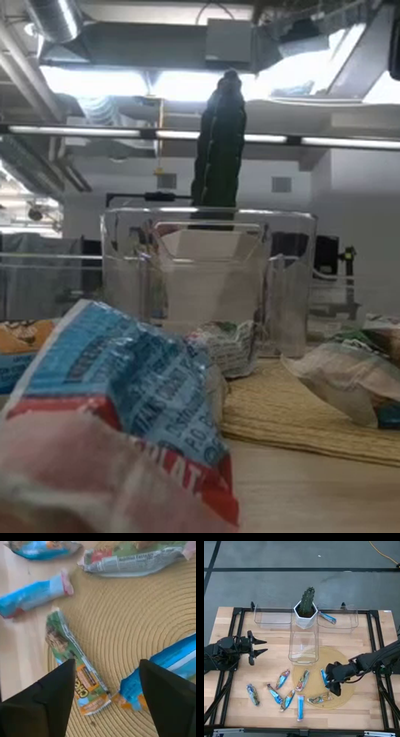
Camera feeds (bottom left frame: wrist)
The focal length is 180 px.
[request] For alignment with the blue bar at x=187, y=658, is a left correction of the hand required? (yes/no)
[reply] no
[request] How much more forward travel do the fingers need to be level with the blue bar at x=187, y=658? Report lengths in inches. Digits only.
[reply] 1.4
